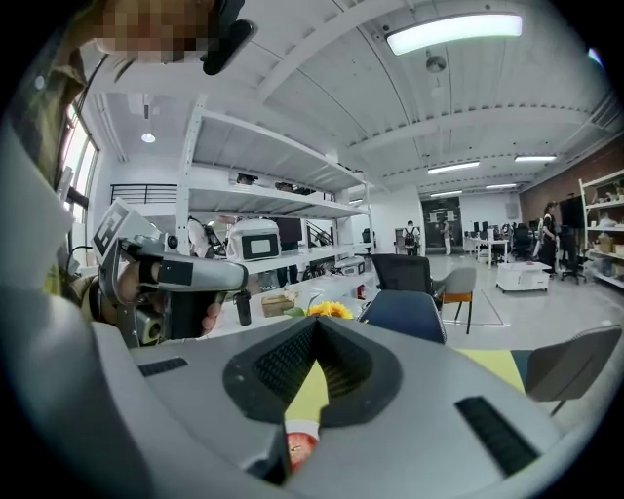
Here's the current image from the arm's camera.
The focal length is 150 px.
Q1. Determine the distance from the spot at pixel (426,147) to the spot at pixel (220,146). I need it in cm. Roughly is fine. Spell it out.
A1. three hundred sixty-two centimetres

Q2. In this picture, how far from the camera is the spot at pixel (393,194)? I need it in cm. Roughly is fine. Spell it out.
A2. five hundred one centimetres

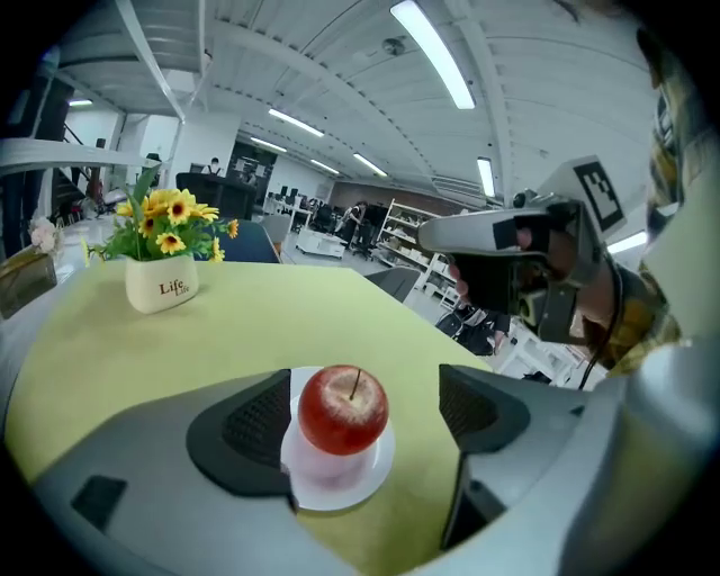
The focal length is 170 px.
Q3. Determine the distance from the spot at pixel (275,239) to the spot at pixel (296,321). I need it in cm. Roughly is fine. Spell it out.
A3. one hundred forty-seven centimetres

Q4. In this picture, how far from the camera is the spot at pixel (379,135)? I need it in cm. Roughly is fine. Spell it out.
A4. two hundred eighty-three centimetres

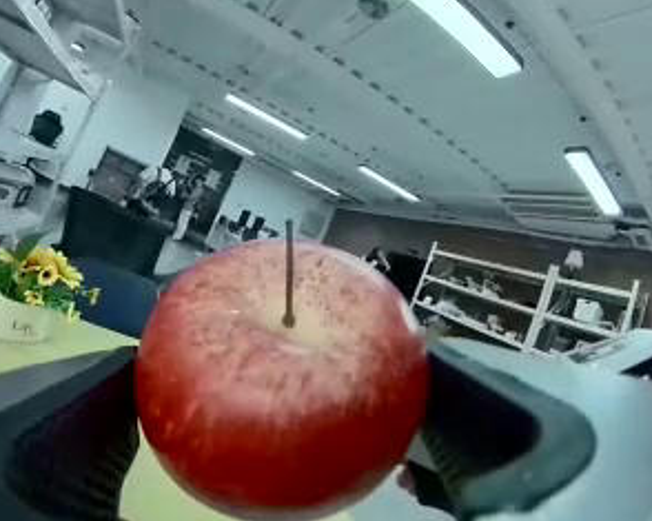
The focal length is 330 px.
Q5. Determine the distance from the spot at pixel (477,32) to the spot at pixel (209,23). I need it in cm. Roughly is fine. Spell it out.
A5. two hundred seventy centimetres

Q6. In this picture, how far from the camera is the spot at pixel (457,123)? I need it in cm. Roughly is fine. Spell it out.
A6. three hundred nineteen centimetres

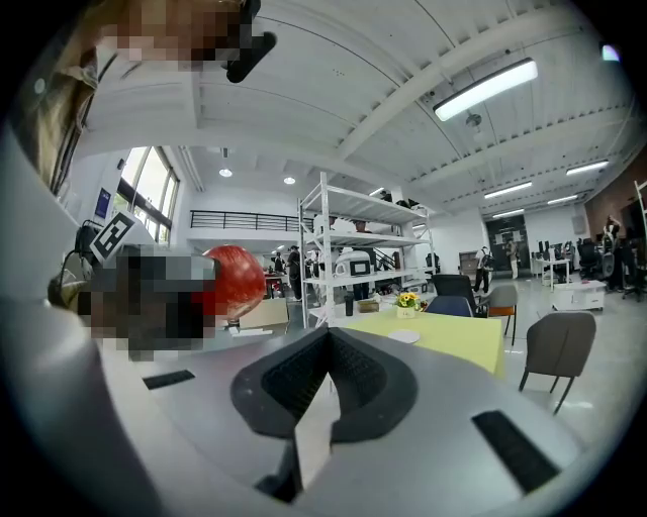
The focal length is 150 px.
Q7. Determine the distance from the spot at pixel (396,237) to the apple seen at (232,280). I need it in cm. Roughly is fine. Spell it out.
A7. one hundred eighty-six centimetres

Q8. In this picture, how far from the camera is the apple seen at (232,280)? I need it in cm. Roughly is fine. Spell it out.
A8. twelve centimetres

